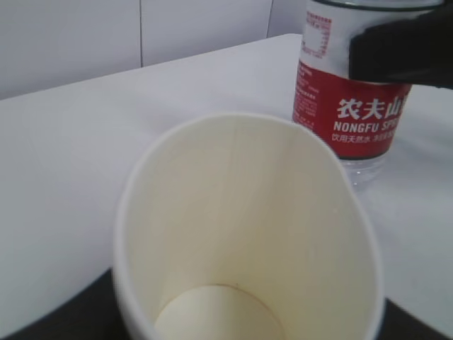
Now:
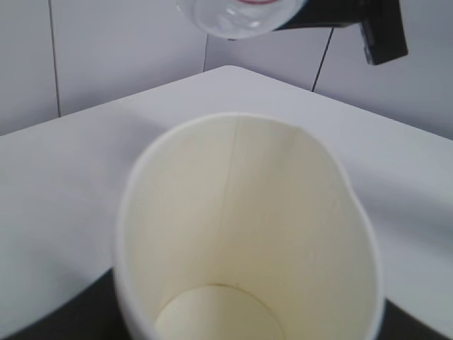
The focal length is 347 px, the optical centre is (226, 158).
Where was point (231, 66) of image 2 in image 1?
[293, 34]
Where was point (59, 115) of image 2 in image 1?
[141, 64]
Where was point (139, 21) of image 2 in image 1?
out of view
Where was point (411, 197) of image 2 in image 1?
out of view
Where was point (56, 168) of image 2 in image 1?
[143, 100]
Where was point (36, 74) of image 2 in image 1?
[124, 24]
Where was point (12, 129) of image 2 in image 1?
[103, 73]
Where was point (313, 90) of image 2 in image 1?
hidden
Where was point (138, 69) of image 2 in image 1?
[208, 28]
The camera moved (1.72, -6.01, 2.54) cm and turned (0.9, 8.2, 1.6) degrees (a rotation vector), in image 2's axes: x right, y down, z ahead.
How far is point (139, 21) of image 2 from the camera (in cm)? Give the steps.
In image 1: out of view, so can't triangulate
Estimated depth ≈ 47.8 cm
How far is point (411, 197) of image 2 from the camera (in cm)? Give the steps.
In image 1: out of view, so can't triangulate
Estimated depth ≈ 38.7 cm
